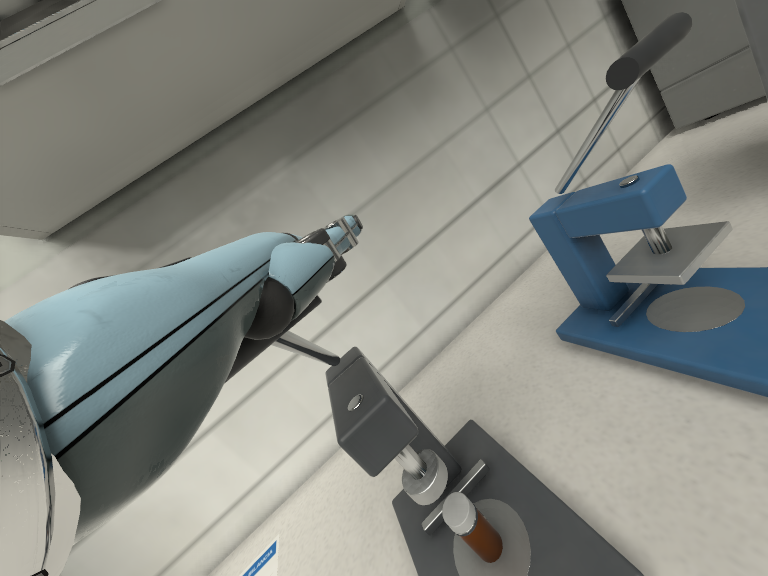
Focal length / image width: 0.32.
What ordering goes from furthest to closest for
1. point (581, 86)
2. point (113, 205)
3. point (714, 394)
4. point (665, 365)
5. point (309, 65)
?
point (581, 86)
point (309, 65)
point (113, 205)
point (665, 365)
point (714, 394)

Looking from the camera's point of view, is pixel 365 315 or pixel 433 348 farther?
pixel 433 348

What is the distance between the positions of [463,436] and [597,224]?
320 mm

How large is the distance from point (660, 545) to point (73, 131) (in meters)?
0.724

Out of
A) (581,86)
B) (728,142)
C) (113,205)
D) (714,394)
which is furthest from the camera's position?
(581,86)

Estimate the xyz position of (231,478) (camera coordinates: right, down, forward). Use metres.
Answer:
(-0.302, 0.377, 0.545)

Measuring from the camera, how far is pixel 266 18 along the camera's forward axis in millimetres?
380

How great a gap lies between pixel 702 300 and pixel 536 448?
263 millimetres

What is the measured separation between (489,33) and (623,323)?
2.269 ft

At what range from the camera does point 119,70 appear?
0.309m

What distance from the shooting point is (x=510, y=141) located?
66.7 centimetres

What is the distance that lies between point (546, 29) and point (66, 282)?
3.729 ft

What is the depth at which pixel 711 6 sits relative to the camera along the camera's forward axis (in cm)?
59.0

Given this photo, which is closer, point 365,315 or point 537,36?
point 365,315

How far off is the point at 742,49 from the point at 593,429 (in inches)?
35.81

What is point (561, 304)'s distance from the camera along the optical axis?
0.519 metres

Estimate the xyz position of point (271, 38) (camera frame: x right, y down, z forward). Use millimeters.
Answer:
(-170, -376, 415)

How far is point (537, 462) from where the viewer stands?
0.328m

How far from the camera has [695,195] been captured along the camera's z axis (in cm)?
52.4

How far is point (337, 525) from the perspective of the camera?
0.441 m

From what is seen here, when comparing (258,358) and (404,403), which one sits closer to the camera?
(404,403)

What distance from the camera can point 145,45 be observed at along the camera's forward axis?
30.5 cm

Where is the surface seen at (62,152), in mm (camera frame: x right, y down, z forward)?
(-403, -170, 345)
